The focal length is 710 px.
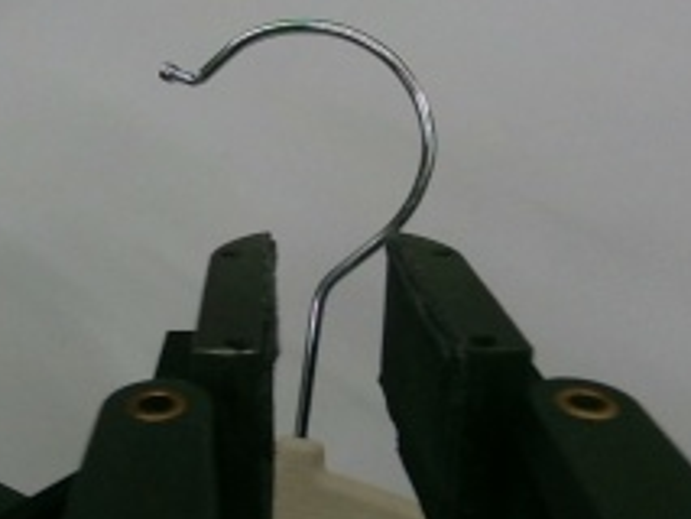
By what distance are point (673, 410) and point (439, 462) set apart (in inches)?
5.90

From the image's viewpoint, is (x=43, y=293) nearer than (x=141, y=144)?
Yes

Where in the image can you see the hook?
(416, 92)

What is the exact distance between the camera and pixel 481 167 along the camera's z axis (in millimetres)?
255

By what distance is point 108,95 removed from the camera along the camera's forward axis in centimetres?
26.6

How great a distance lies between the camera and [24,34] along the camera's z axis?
0.284 m

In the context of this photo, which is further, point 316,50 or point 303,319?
point 316,50

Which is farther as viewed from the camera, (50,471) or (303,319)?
(303,319)

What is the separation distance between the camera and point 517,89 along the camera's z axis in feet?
0.911

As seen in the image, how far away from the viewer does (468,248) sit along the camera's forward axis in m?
0.235

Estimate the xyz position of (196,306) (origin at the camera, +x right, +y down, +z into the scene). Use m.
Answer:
(-0.047, 0.015, 0.216)

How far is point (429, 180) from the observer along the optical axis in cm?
25.0

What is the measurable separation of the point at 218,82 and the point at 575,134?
135mm

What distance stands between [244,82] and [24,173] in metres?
0.090

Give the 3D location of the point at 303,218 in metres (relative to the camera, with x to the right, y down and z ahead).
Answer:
(-0.015, -0.014, 0.238)

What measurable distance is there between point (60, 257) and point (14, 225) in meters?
0.023

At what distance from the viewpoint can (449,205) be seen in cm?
24.4

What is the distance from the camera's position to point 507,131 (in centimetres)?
26.5
